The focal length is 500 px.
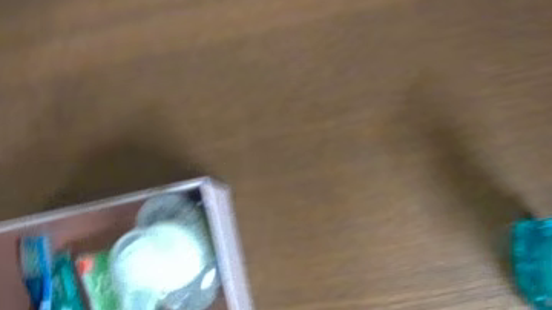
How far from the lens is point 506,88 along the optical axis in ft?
1.395

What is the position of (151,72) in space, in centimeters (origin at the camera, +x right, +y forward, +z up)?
(-11.0, 44.8, 7.2)

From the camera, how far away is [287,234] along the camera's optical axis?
42.0cm

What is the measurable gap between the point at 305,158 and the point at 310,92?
2.27 inches

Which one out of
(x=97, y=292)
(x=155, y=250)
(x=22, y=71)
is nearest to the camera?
(x=155, y=250)

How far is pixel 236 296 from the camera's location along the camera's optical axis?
34.6cm

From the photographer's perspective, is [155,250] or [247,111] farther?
[247,111]

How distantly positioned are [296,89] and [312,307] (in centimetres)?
18.6

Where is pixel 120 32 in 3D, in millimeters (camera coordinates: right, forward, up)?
(-139, 456, 109)

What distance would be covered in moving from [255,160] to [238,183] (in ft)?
0.080

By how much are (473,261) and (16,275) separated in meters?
0.381

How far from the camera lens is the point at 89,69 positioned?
1.484ft

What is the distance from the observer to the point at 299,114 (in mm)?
434

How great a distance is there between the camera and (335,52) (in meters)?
0.439

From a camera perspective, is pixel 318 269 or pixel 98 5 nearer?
pixel 318 269

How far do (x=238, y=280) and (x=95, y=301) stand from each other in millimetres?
117

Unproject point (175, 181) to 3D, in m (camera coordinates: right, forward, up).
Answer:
(-0.087, 0.432, -0.024)

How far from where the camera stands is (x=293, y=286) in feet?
1.356

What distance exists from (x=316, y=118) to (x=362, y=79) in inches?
2.07

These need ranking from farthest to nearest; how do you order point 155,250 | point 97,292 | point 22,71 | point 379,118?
point 22,71 > point 379,118 > point 97,292 > point 155,250

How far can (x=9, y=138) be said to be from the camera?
0.448 meters

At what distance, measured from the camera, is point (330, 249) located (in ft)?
1.363
